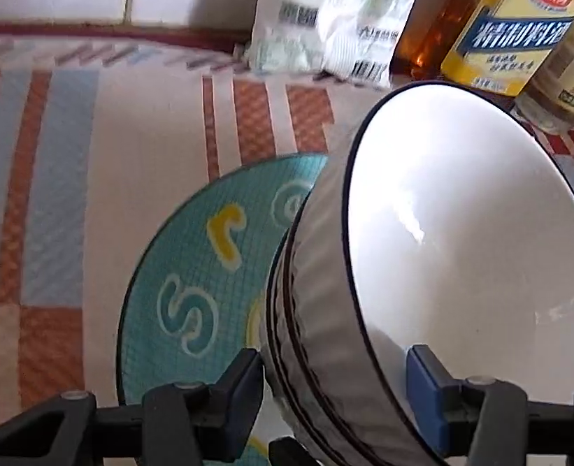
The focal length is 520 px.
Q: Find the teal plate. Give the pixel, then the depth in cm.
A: 186,284, 20.8cm
